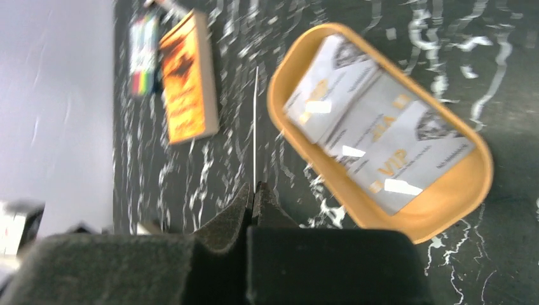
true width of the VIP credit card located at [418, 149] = 2.1 inches.
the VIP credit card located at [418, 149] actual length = 3.3 inches.
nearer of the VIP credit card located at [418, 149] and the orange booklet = The VIP credit card.
